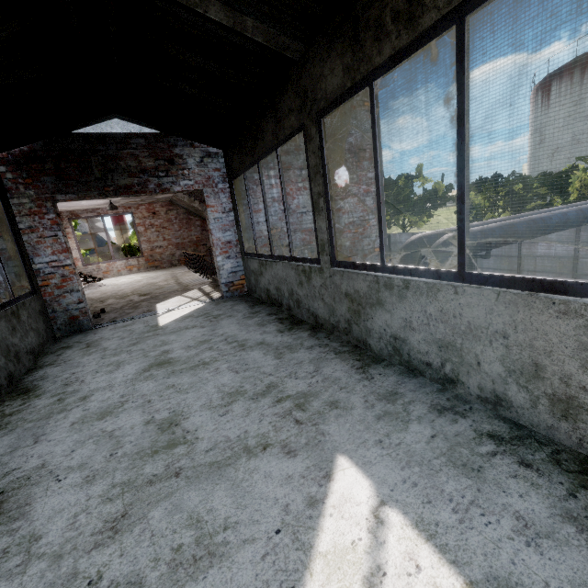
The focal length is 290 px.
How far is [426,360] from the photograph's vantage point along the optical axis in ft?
7.57

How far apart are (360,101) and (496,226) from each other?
428cm

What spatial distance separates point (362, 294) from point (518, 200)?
91.2ft

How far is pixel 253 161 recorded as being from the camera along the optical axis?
14.9 ft

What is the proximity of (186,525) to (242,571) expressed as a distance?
15.1 inches

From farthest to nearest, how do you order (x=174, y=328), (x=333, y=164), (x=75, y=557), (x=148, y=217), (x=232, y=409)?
1. (x=148, y=217)
2. (x=333, y=164)
3. (x=174, y=328)
4. (x=232, y=409)
5. (x=75, y=557)

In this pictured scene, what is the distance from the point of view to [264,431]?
2006 millimetres

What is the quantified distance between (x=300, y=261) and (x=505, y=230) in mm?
5591

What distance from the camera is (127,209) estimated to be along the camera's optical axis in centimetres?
1394

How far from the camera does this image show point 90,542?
4.62 feet

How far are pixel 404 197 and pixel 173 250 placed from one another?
21.9 metres

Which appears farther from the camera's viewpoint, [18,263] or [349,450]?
[18,263]

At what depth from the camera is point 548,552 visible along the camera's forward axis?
1.12 m

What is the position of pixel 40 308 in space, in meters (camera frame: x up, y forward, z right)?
(-0.23, 4.65, -4.01)

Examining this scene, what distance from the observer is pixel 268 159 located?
20.3 feet

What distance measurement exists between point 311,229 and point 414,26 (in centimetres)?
511

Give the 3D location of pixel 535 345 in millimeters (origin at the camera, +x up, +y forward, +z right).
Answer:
(-282, 1598, 1311)

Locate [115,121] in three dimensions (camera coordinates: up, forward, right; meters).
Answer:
(2.89, 4.93, -3.00)

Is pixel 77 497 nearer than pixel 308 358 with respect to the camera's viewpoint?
Yes

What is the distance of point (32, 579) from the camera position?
1281mm

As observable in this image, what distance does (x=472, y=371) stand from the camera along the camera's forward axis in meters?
1.97

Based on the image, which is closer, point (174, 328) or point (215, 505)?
point (215, 505)

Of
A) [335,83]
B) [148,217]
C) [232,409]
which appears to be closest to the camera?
[232,409]
